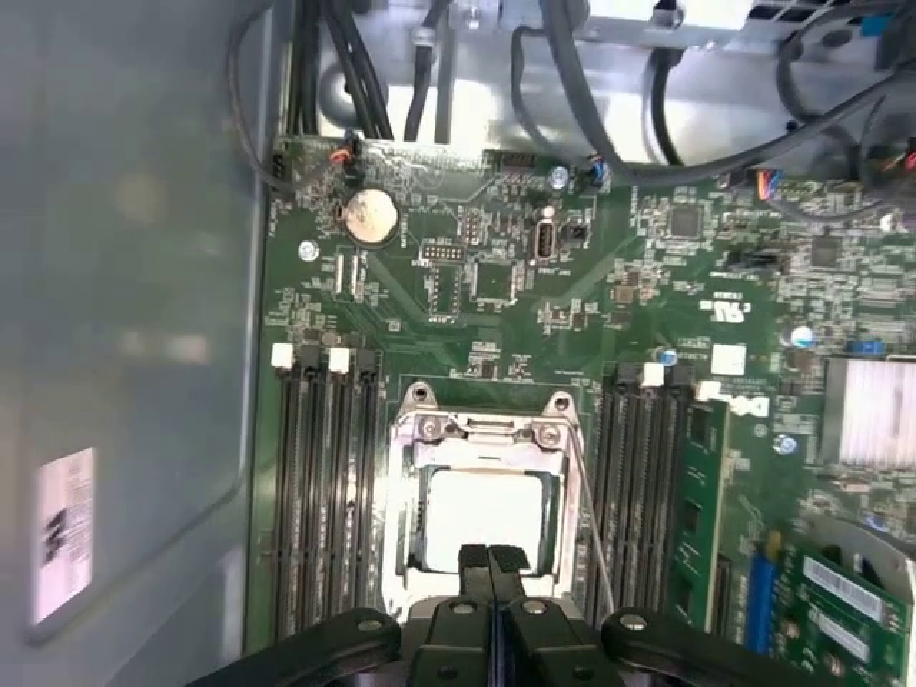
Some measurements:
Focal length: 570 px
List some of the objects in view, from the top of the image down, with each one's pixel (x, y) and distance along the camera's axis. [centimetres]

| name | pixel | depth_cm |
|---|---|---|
| black cable | [557, 26] | 15.2 |
| black cable | [238, 33] | 17.8 |
| black cable | [309, 36] | 23.2 |
| black cable | [424, 55] | 23.3 |
| black cable | [661, 60] | 22.9 |
| black cable | [362, 62] | 22.6 |
| black cable | [355, 88] | 22.8 |
| black cable | [520, 109] | 23.6 |
| green expansion card | [457, 348] | 22.5 |
| blue connector | [872, 348] | 22.9 |
| black memory slot | [367, 391] | 22.1 |
| black memory slot | [312, 392] | 22.0 |
| black memory slot | [339, 401] | 22.0 |
| blue connector | [762, 578] | 22.6 |
| black memory slot | [284, 613] | 22.5 |

